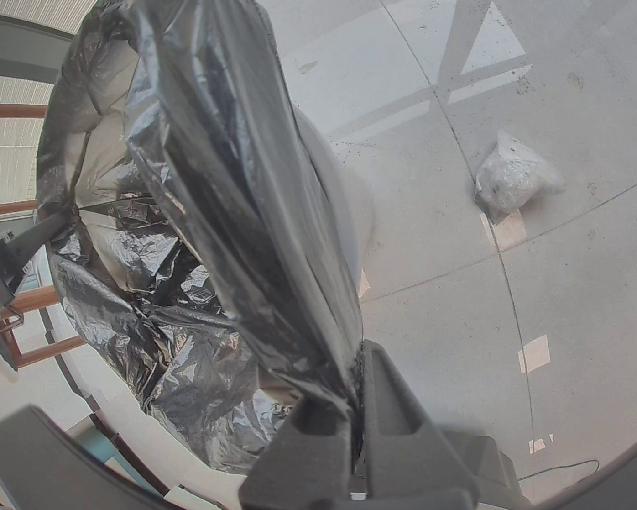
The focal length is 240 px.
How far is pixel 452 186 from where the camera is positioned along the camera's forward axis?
29.3 centimetres

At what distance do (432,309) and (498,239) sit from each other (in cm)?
14.9

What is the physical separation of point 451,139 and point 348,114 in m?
0.160

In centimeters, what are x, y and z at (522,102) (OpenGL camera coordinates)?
(29.4, 21.8, -22.1)

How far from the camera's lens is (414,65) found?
26.4 centimetres

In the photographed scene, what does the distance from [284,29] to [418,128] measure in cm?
30.4

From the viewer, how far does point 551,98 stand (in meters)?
0.198

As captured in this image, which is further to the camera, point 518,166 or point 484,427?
point 484,427

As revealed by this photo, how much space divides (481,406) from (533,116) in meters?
0.509

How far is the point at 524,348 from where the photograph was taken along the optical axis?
29.6cm

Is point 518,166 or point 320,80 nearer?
point 518,166

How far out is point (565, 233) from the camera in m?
0.239

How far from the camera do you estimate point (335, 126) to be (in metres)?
0.330

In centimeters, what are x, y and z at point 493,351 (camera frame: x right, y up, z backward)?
(28.2, -17.2, -31.8)

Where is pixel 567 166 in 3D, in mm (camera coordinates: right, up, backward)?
(369, 122, -217)

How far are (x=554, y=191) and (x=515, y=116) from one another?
0.134 m

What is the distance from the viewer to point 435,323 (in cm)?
34.6

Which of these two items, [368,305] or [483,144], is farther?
[368,305]

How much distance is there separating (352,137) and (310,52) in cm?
16.9

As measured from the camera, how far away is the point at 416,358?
14.56 inches

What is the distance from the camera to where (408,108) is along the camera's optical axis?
0.287 m
